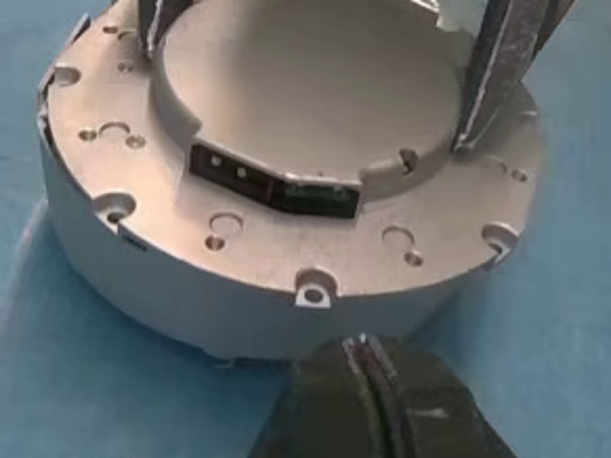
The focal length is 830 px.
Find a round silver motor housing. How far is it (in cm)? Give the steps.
Pixel: (259, 190)
Opposite edges: (45, 163), (538, 163)
Size in the image = 538 - 45 = 493 px
Physical size: about 8.9 cm
Distance from the camera = focal length * physical size / size in the image = 830 * 8.9 / 493 = 15.0 cm
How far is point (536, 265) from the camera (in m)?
0.19
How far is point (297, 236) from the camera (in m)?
0.14
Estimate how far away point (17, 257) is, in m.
0.17
